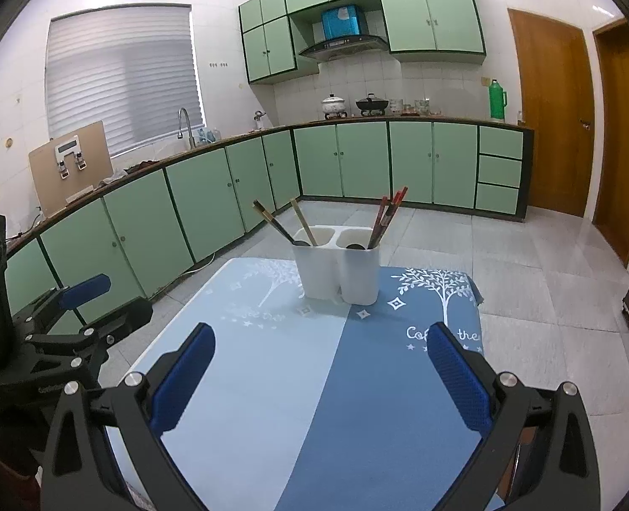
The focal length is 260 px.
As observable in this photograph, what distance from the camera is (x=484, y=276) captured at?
3.906 ft

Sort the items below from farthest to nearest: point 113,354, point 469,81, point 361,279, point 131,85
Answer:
point 469,81 > point 131,85 > point 113,354 > point 361,279

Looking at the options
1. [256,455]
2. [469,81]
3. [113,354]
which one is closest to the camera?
[256,455]

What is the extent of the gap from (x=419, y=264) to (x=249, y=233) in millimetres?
1367

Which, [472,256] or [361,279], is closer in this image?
[361,279]

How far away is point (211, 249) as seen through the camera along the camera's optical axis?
5.714 feet

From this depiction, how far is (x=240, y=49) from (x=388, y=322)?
303.5 centimetres

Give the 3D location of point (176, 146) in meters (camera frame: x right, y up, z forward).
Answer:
(-1.171, 0.918, 1.823)

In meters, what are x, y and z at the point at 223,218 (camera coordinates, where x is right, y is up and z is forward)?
(-0.659, 0.263, 1.773)

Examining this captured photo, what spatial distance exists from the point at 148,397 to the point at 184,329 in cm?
46.0

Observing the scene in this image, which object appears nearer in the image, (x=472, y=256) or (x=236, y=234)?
(x=472, y=256)

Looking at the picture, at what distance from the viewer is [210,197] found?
1.645 meters

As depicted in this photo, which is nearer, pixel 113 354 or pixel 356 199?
pixel 113 354

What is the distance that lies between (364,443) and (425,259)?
4.391 feet

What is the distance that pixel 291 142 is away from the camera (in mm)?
2343

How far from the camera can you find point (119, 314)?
11.9 cm

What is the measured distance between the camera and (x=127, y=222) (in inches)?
46.46

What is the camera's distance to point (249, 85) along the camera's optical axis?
7.687 feet

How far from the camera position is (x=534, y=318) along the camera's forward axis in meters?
0.860

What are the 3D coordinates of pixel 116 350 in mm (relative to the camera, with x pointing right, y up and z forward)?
(-1117, -534, 1066)

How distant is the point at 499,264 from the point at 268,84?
2.951 meters

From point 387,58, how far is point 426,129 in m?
0.992

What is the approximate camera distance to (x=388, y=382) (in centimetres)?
31.5
